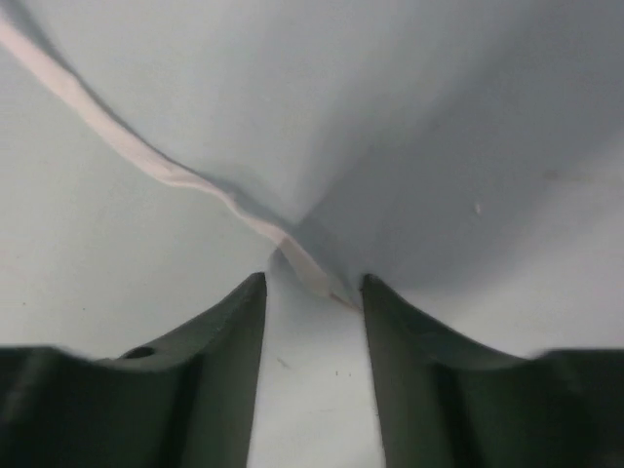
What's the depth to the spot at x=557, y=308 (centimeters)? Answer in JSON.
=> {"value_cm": 14.0}
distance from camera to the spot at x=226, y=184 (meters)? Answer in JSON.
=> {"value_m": 0.144}
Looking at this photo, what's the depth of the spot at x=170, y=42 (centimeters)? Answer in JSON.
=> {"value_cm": 12.4}
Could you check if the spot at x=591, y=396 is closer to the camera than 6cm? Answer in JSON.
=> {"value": true}
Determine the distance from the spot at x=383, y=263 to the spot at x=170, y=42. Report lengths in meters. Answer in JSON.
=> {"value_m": 0.107}
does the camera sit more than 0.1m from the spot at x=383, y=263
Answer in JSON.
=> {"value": true}
